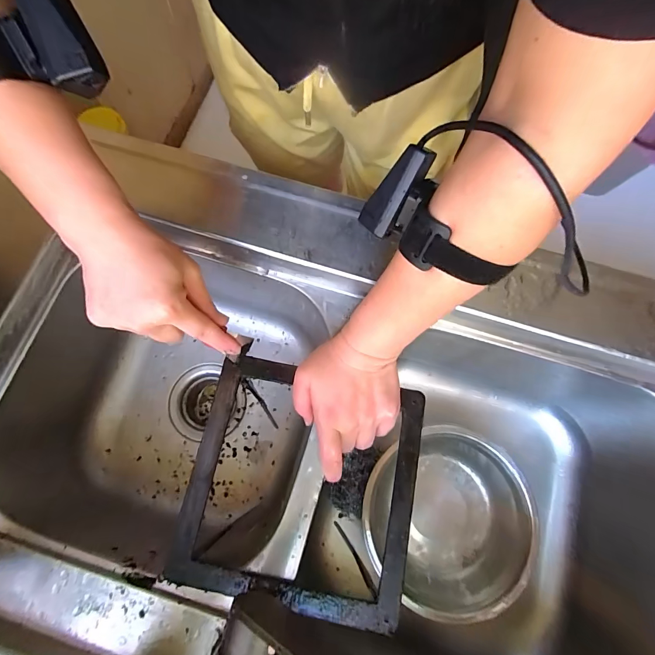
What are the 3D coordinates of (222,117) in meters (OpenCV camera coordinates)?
(-0.383, -0.762, 1.258)

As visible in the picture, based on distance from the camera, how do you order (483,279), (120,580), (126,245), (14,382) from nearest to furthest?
(483,279) → (126,245) → (120,580) → (14,382)

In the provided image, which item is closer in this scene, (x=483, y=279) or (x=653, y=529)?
(x=483, y=279)

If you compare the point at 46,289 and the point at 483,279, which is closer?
the point at 483,279

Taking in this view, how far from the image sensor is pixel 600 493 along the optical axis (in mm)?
463

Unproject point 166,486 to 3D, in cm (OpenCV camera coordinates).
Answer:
(-21.4, 21.0, 46.1)

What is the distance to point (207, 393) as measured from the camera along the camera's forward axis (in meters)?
0.55

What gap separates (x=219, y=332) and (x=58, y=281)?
203 millimetres

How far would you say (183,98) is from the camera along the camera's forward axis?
114.0 cm

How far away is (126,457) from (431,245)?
471mm

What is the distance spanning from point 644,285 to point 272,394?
0.46 meters

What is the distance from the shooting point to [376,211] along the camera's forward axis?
0.916 feet

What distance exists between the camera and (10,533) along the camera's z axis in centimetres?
30.2

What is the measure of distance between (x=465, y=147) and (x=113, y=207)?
9.96 inches

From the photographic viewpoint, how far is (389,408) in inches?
13.10

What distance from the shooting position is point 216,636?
292 mm

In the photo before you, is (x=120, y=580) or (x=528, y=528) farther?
(x=528, y=528)

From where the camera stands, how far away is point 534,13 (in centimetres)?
15.6

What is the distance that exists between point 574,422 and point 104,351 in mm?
648

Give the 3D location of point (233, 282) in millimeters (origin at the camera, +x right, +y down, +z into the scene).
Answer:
(-119, -57, 440)

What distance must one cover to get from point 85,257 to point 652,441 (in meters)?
0.61

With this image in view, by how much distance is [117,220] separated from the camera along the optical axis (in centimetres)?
26.4

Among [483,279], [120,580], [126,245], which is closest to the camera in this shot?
[483,279]
